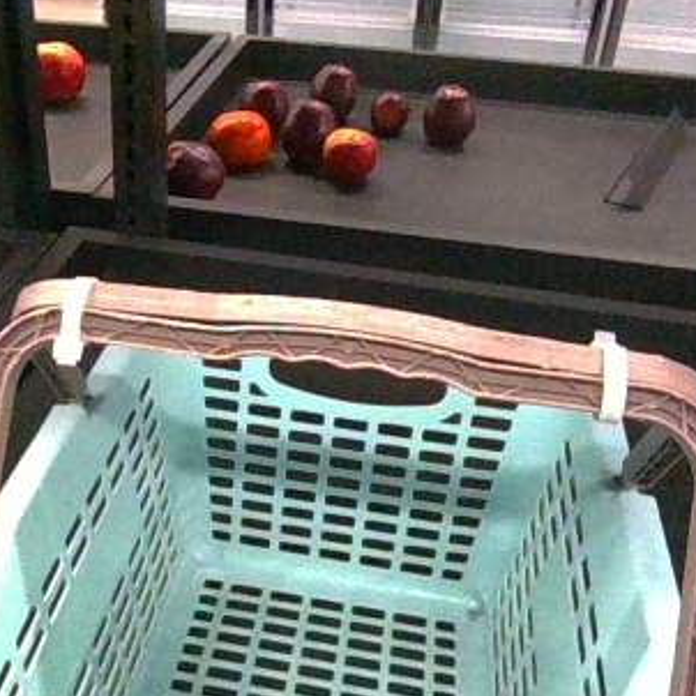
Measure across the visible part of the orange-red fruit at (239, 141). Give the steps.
Actual size ≈ 7.9 cm
Edge pixels: (233, 110), (244, 167)
Size in the image = sqrt((244 - 233)^2 + (167 - 110)^2) = 58 px
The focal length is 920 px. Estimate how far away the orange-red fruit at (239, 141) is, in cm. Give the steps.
Distance = focal length * actual size / size in the image = 920 * 7.9 / 58 = 125.3 cm
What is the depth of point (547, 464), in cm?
55.8
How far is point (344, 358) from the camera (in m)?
0.337
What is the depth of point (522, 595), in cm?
54.2
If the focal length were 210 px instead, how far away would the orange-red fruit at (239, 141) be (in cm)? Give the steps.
Distance = focal length * actual size / size in the image = 210 * 7.9 / 58 = 28.6 cm
